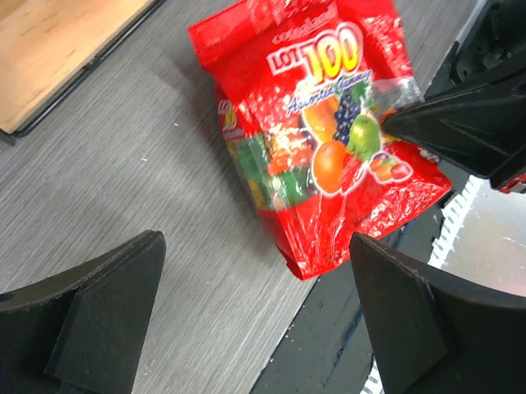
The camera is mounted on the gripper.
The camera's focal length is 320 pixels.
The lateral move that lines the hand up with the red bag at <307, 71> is 3.1 centimetres to the right.
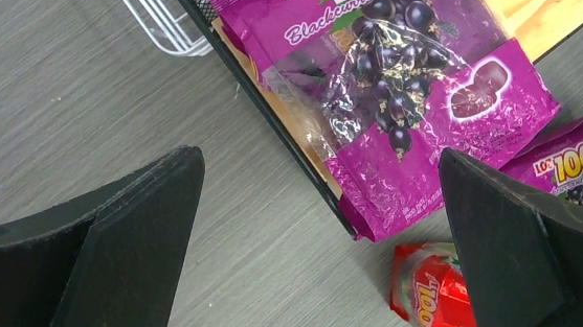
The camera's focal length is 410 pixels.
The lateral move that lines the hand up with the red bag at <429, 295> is 8.0 centimetres to the right.
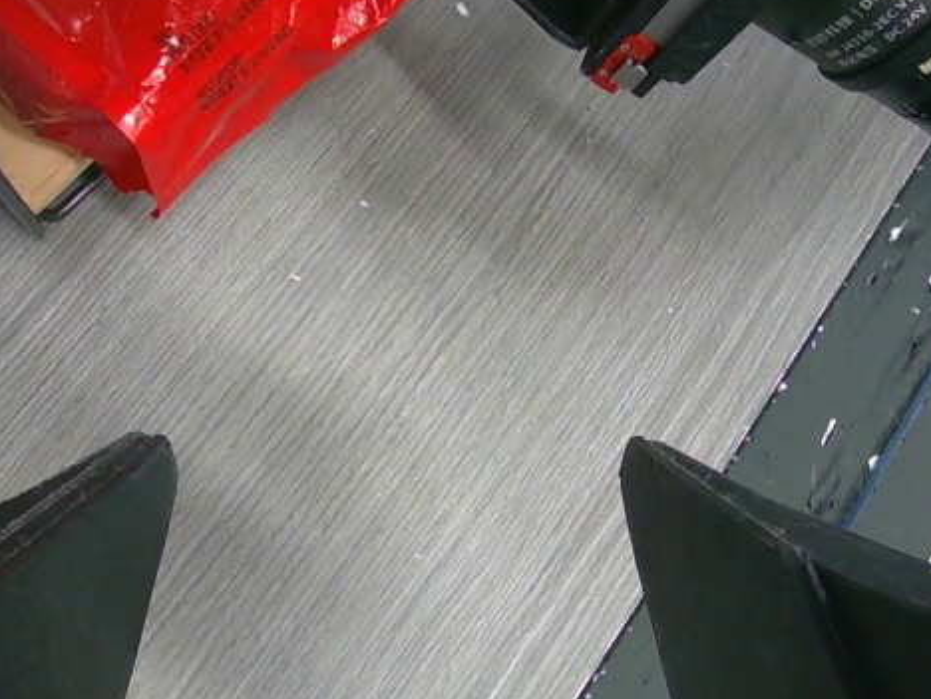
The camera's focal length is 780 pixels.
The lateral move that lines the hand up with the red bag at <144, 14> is 5.6 centimetres to the left.
